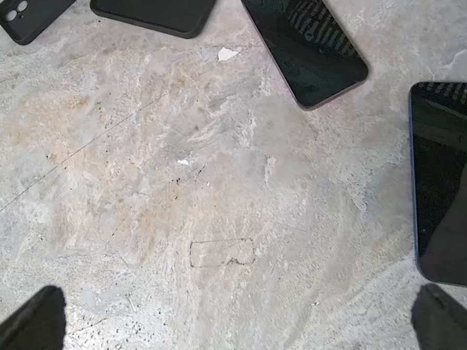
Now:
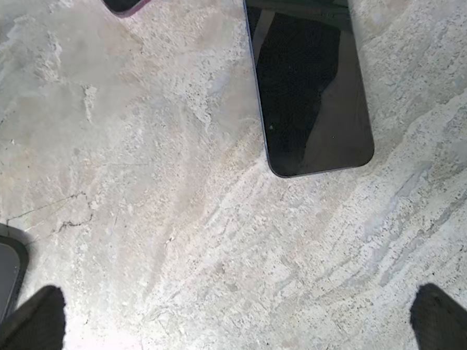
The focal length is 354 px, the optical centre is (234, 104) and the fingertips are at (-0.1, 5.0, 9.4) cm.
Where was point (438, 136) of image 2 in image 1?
out of view
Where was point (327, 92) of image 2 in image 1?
out of view
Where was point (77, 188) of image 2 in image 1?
[247, 233]
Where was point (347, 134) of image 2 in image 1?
out of view
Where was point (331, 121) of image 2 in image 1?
out of view
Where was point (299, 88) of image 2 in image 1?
[454, 202]
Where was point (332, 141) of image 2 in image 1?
out of view
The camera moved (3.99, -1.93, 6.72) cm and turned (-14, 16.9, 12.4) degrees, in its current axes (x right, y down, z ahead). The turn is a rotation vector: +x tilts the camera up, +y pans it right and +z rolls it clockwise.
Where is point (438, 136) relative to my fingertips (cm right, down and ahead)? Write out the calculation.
Match in image 1: out of view, so can't triangulate
Depth: about 24.2 cm
Right of the camera: about 13.9 cm
Down from the camera: about 2.0 cm
Offset = (right, down, depth) - fingertips = (13.9, 2.0, 24.2) - (-0.1, 5.0, 9.4) = (14.0, -3.0, 14.8) cm
Would closing now pinch that exact spot? no
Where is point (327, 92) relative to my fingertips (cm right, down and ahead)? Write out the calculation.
Match in image 1: out of view, so can't triangulate
Depth: about 23.6 cm
Right of the camera = (x - centre x) * depth / focal length = (327 - 234) * 23.6 / 354 = 6.2 cm
Down from the camera = (y - centre y) * depth / focal length = (92 - 104) * 23.6 / 354 = -0.8 cm
Offset = (right, down, depth) - fingertips = (6.2, -0.8, 23.6) - (-0.1, 5.0, 9.4) = (6.3, -5.8, 14.2) cm
Would closing now pinch that exact spot? no
